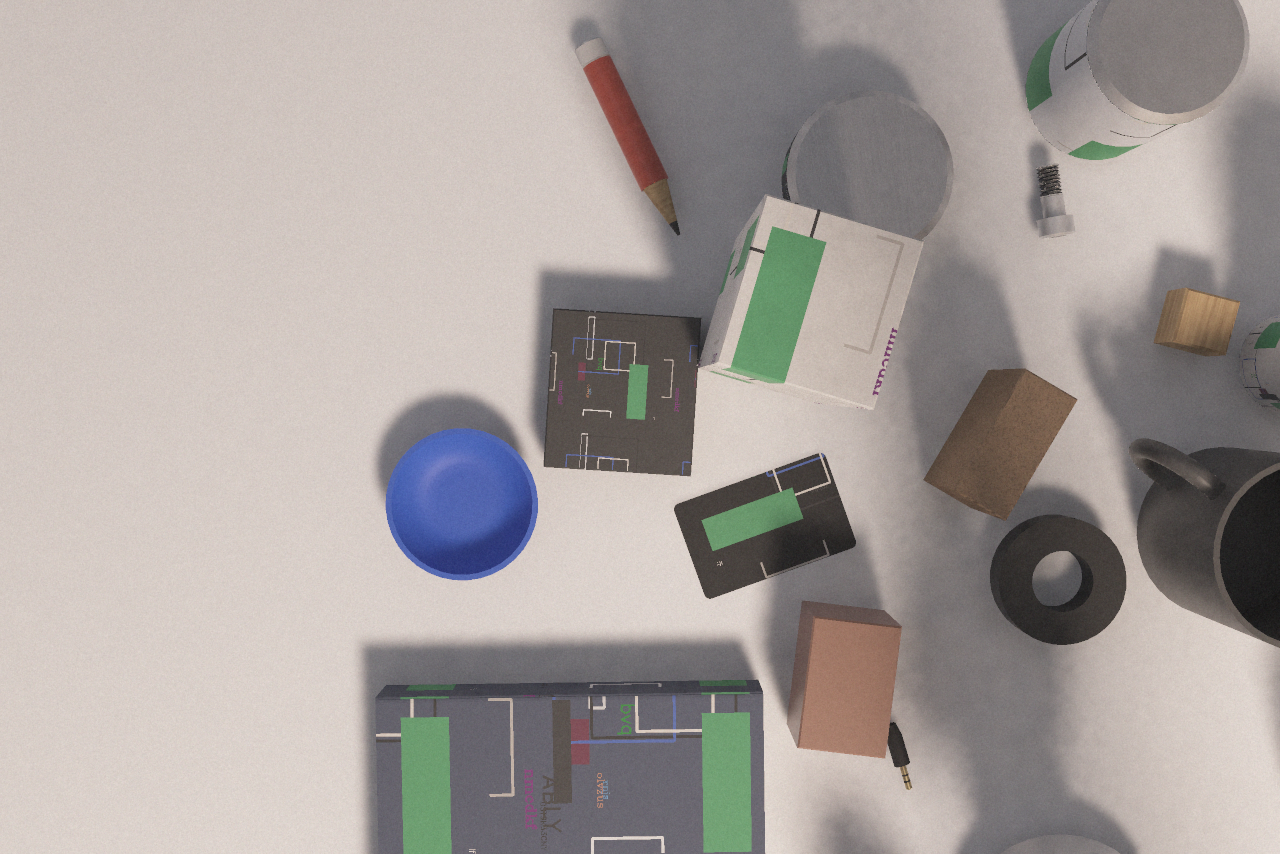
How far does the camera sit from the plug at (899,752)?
About 747 mm.
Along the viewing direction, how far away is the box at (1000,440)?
About 677 mm.
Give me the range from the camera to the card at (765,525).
About 751 mm.
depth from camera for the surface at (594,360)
About 724 mm.
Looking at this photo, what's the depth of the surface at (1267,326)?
About 729 mm.
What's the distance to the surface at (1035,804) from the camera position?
About 757 mm.
